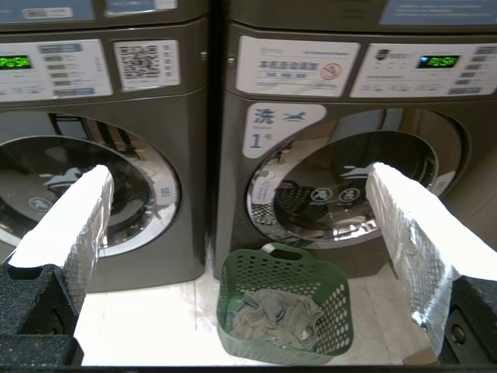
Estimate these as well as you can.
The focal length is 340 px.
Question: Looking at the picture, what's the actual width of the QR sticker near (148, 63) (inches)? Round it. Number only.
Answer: 4

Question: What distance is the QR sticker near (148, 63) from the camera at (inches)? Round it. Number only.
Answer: 23

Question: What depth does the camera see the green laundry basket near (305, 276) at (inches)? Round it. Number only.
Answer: 44

